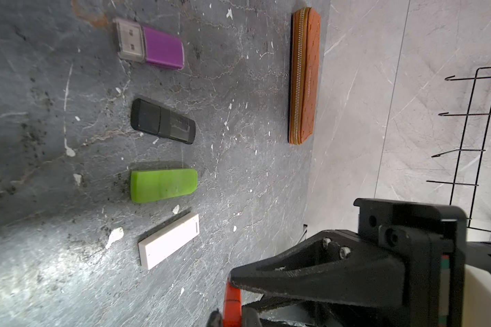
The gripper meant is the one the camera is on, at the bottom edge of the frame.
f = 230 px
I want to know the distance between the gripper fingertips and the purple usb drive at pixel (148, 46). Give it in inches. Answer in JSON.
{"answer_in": 6}
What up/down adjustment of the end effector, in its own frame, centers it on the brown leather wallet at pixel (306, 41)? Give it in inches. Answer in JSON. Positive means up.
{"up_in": 5}
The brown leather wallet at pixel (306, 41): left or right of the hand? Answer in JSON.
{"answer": "right"}
